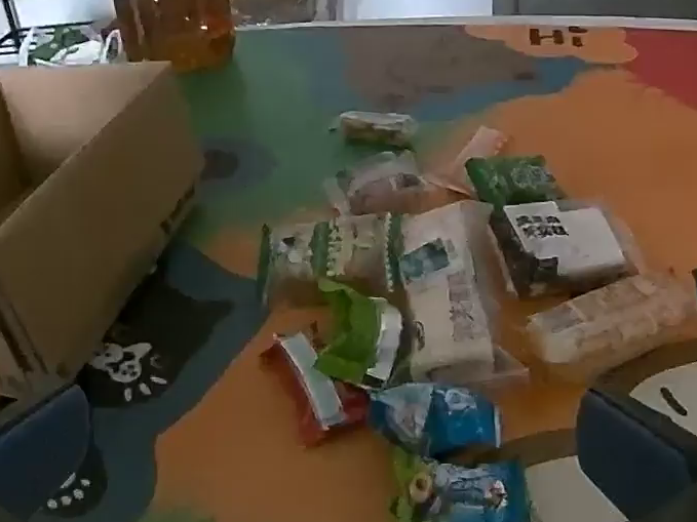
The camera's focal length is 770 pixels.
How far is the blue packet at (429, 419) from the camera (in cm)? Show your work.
Actual span ≈ 5.5 cm
Endpoints: (369, 419), (500, 419)
Span in pixels = 500 - 369 = 131 px
Depth = focal length × actual span / span in pixels = 770 × 5.5 / 131 = 32.3 cm
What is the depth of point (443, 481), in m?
0.277
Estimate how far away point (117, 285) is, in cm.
39.9
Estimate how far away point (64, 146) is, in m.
0.516
